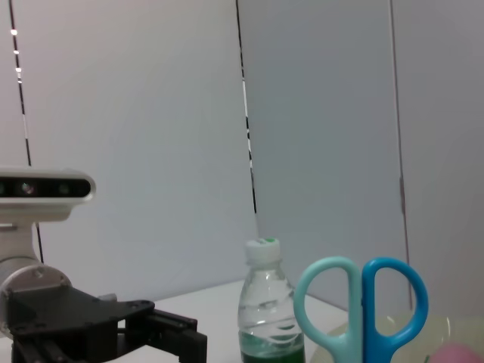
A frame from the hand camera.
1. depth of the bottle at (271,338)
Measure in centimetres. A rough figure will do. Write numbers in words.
thirty-nine centimetres
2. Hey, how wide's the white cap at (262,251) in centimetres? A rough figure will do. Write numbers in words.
three centimetres
